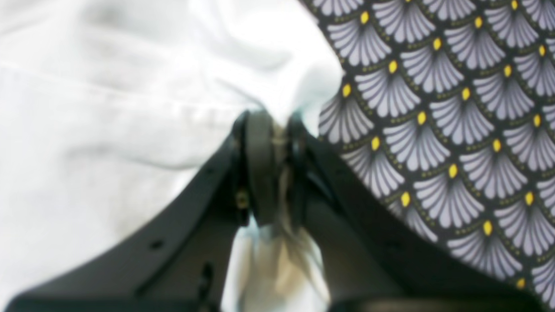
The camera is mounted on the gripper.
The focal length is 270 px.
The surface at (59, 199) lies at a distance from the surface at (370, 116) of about one hundred thirty-five millimetres.
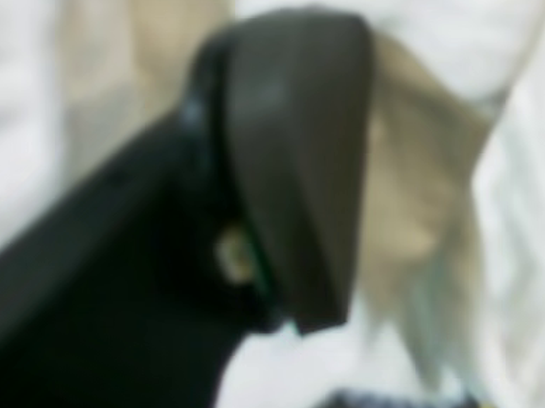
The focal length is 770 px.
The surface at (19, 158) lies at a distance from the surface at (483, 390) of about one hundred three millimetres.
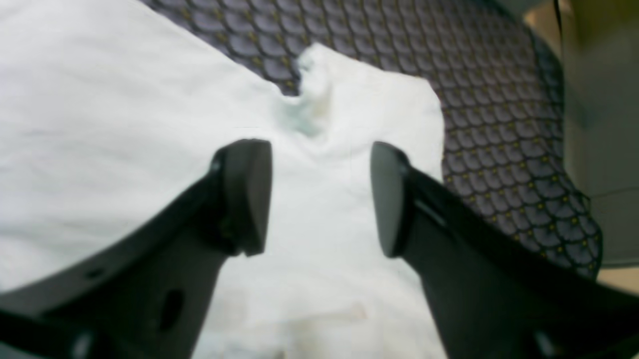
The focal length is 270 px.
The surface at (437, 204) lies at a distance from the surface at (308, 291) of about one hundred seventy-seven millimetres.
